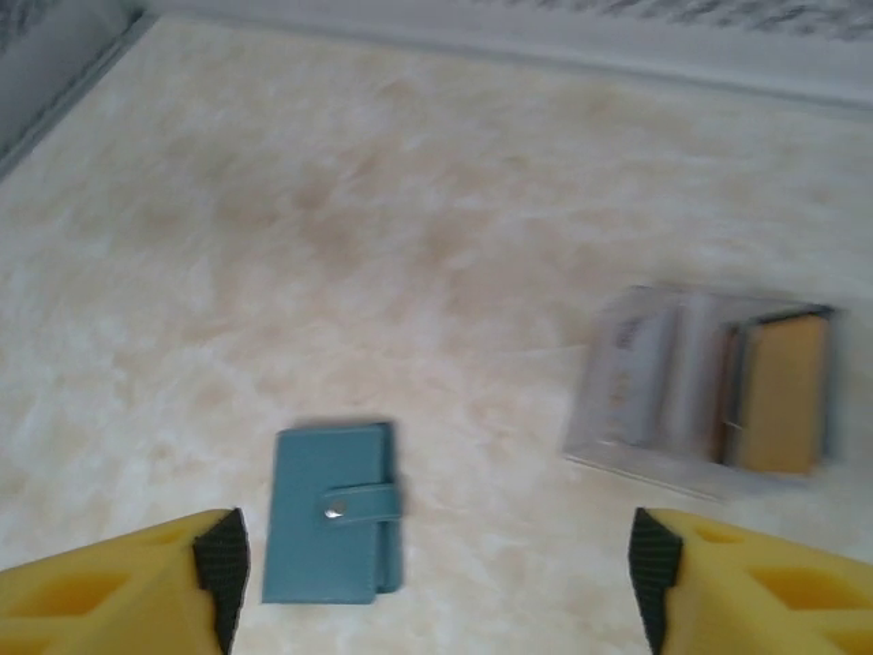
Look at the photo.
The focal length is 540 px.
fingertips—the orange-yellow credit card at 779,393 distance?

The orange-yellow credit card at 779,393 is located 248 millimetres from the end effector's fingertips.

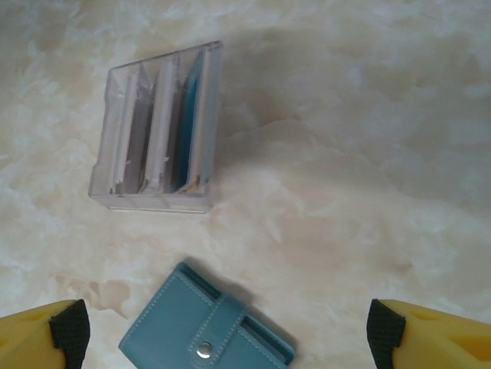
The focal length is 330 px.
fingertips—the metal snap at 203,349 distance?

The metal snap at 203,349 is located 139 millimetres from the end effector's fingertips.

